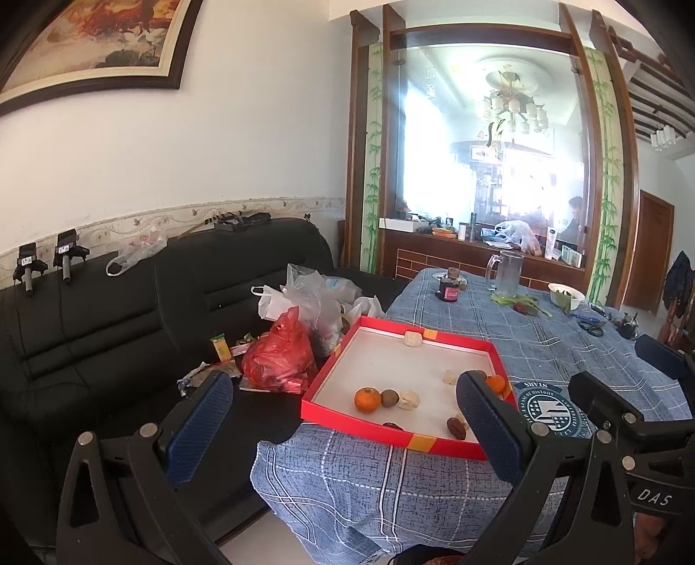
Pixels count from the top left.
From where the picture was taken, the tangerine at (366, 399) is about 28.0 cm away.
A string stretched from the tangerine at (366, 399) to the kiwi at (389, 397) would measure 3.1 cm.
Relative to the camera, pixel (263, 257) sits at a depth of 117.7 cm.
The distance between the lens and the black sofa at (130, 313) is 68.1 cm.
The distance between the lens and the kiwi at (389, 397) is 29.3 cm.
The segment joining the black sofa at (130, 313) and pixel (488, 282) has a length of 114.3 cm.
